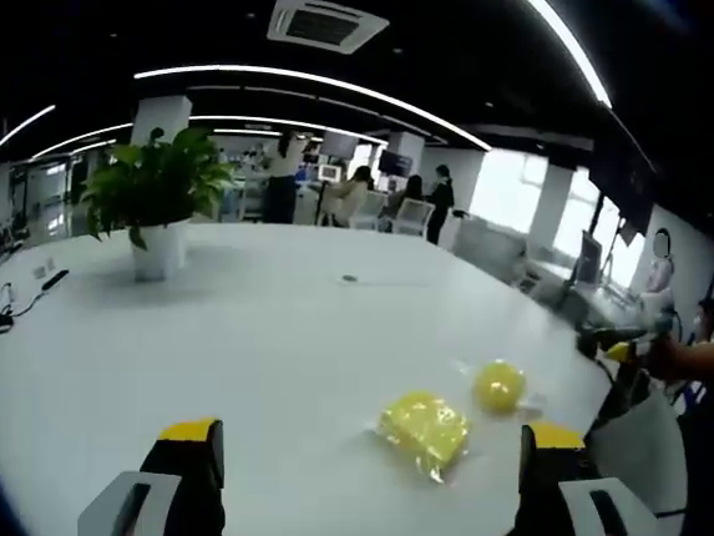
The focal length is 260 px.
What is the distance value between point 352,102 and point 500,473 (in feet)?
18.561

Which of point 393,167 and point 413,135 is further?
point 413,135

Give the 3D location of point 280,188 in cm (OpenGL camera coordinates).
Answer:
(-76.3, 80.4, -249.6)

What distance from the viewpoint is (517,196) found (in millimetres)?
4174

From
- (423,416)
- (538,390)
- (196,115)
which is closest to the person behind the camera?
(423,416)

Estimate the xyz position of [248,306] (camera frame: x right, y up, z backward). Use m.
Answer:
(-0.193, -0.064, -0.438)

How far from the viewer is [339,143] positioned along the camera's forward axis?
307.6cm

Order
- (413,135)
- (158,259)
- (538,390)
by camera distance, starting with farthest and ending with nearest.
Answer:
(413,135), (158,259), (538,390)

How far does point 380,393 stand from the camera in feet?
1.020

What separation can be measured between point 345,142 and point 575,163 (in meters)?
3.830

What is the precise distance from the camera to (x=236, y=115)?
4.764 m

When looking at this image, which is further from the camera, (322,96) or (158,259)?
(322,96)

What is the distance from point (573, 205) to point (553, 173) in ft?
2.308

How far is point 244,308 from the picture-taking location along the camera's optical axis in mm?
430

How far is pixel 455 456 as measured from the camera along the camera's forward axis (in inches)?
8.84

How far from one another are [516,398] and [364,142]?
671.7cm

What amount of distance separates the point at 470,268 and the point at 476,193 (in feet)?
15.461

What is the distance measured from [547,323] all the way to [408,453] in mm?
697

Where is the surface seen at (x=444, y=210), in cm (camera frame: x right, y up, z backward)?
(117.0, 80.7, -339.9)

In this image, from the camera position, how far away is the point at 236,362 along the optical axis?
30.6 cm

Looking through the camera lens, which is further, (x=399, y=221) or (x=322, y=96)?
(x=322, y=96)

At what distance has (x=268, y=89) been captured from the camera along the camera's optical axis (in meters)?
3.872

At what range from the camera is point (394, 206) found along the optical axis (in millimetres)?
3276
